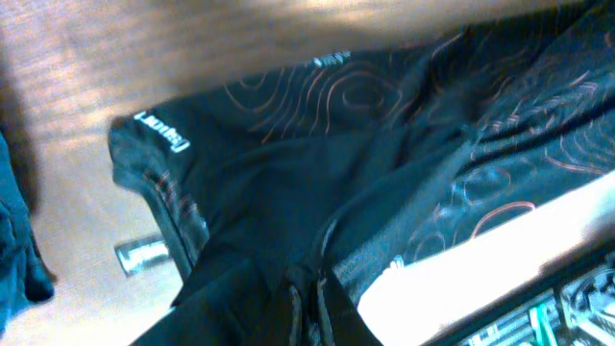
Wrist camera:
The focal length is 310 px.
Q: How far does the camera sit from the spot at (399,38)?
A: 29.5 cm
Q: Nearer to camera: the spot at (239,53), or the spot at (519,66)?
A: the spot at (239,53)
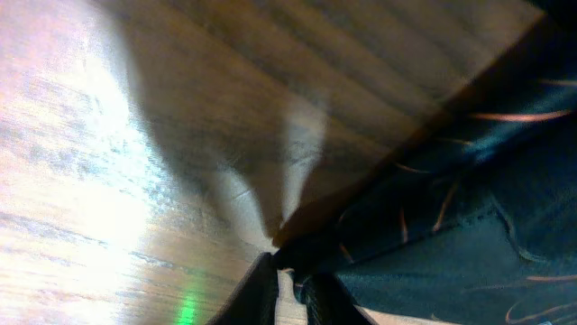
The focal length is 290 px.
Q: How far does the camera sit from the spot at (315,203)?
A: 9.2 cm
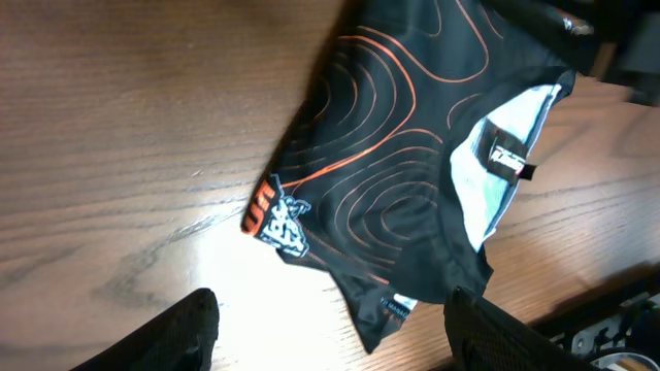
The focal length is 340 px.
Q: How far does the camera sit from the spot at (460,187)?
A: 25.3 cm
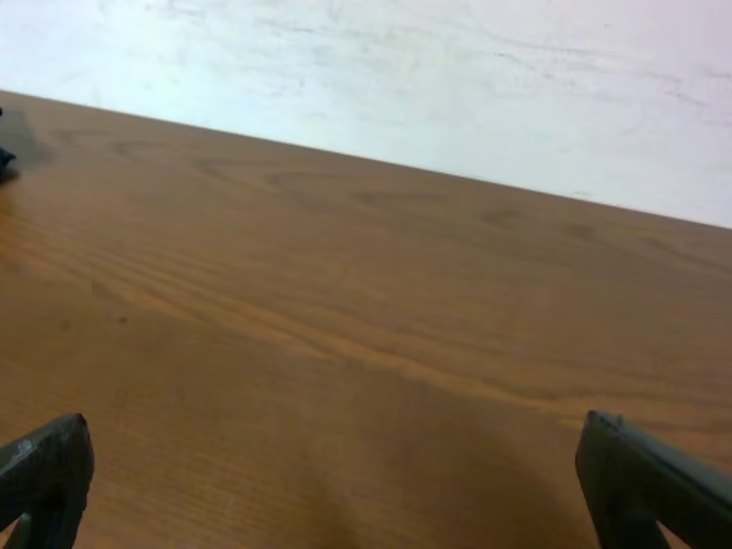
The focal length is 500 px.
Q: How far does the camera sit from the spot at (598,166)?
A: 55.8 cm
